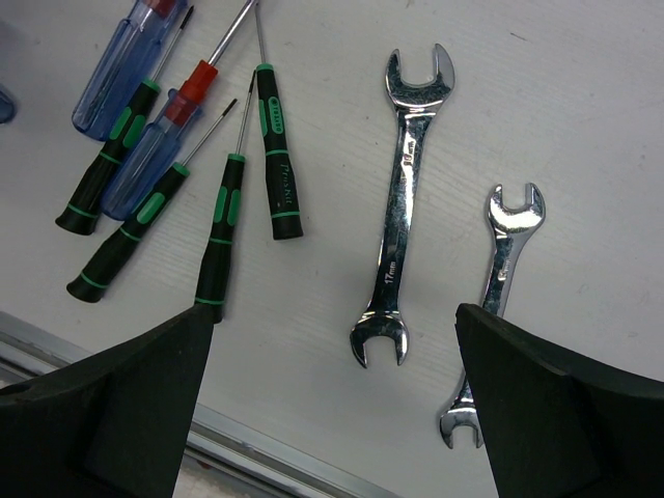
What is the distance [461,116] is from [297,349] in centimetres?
16.3

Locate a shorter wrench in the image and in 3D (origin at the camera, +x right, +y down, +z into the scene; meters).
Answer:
[503, 280], at (0.094, 0.016, 0.229)

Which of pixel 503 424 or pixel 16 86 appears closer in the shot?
pixel 503 424

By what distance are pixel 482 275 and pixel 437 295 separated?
0.028m

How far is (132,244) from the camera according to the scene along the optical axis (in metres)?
0.234

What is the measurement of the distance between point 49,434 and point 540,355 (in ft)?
0.321

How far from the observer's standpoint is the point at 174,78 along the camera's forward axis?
23.5cm

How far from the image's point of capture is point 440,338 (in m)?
0.236

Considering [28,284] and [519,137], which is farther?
[28,284]

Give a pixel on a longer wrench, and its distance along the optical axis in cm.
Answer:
(399,208), 23.1 cm

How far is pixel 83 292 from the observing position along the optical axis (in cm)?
23.5

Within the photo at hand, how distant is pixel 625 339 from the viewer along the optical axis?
0.229m

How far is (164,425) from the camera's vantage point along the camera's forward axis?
10.9 centimetres

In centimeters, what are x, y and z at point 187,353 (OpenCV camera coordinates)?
(-4.6, 3.1, 12.6)

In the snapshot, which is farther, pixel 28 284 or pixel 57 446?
pixel 28 284

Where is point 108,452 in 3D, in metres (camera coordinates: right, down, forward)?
(-0.047, 0.041, 0.083)

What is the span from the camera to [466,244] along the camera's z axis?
0.231m

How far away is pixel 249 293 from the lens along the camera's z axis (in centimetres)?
24.1

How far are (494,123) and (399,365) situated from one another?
0.147 meters
